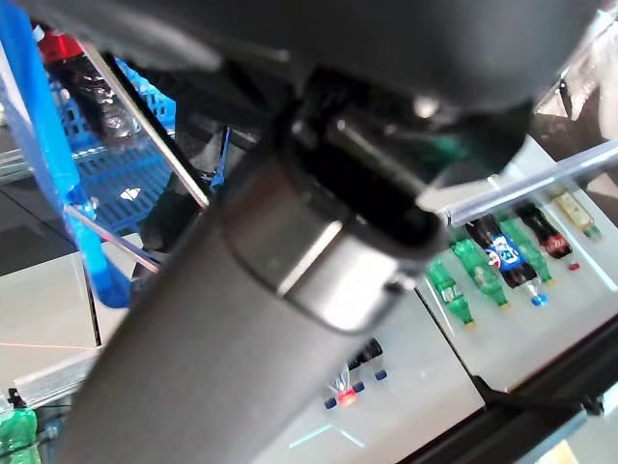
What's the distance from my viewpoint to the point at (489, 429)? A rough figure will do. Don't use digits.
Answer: fifty-seven centimetres
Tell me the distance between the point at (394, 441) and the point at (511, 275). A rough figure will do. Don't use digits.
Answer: forty-five centimetres
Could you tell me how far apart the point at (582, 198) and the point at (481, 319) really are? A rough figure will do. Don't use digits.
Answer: sixty-six centimetres
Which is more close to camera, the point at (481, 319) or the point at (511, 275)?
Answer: the point at (511, 275)
